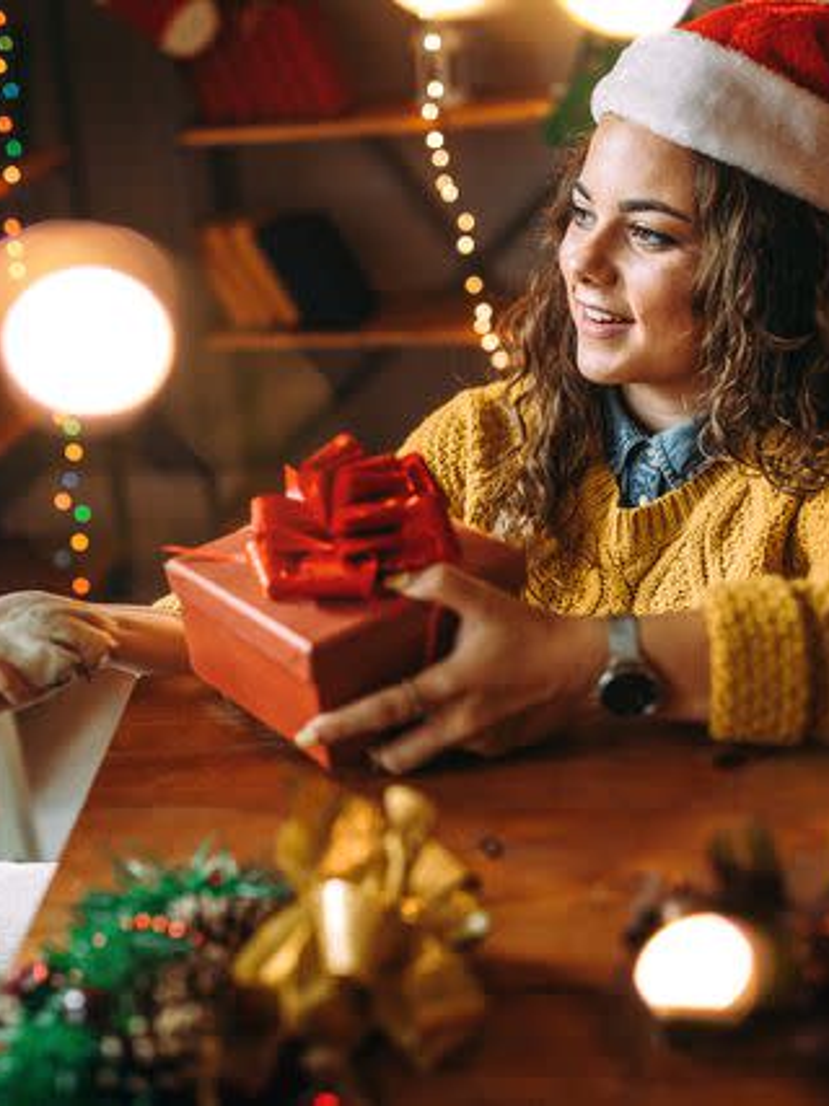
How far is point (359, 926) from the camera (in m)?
0.76
